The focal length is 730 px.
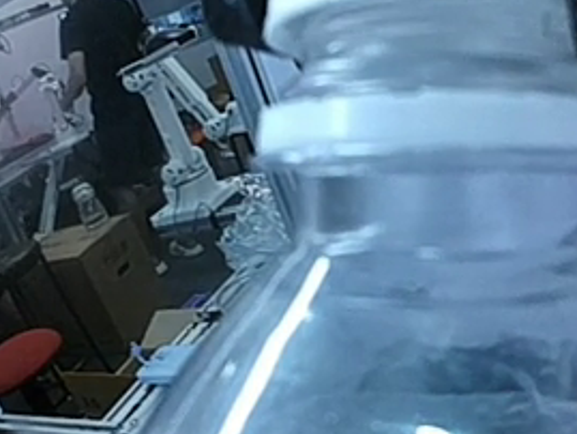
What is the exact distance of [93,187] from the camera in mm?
3301

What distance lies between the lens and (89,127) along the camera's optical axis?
133.62 inches

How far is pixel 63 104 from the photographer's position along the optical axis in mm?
3402

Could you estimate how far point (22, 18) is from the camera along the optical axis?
339.0 cm

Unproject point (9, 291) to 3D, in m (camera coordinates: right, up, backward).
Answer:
(-1.055, -0.258, -2.606)

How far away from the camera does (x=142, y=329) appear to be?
295.5 centimetres

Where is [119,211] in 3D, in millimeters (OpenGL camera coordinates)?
(-766, 29, -3244)

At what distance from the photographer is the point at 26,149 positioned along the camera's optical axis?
3.286 m

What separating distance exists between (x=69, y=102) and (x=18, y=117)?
0.847 feet

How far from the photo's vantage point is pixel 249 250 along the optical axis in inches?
45.11

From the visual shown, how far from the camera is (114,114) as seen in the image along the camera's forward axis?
125.08 inches

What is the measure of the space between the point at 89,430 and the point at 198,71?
74.6 centimetres

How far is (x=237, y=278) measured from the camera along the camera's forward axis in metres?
1.108

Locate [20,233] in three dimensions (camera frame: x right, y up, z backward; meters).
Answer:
(-1.221, -0.058, -3.169)
